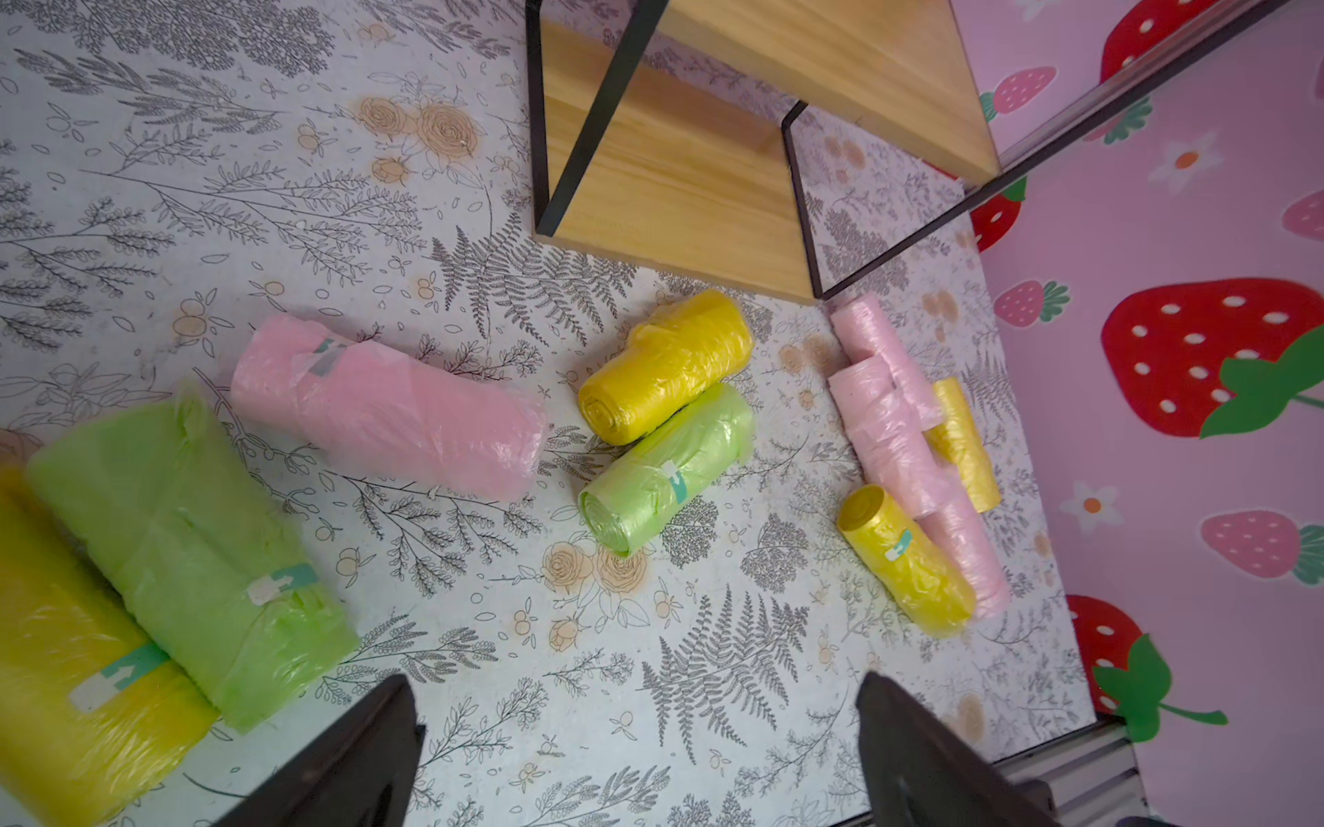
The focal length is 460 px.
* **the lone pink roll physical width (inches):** 2.4
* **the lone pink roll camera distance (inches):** 8.7
